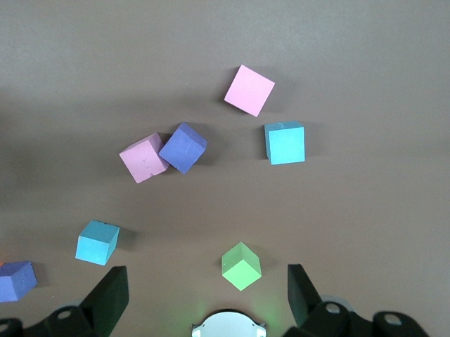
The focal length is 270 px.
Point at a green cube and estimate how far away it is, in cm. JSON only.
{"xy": [241, 265], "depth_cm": 55.3}
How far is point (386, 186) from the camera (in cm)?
54.7
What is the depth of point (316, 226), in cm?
58.3
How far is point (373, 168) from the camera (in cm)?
53.3
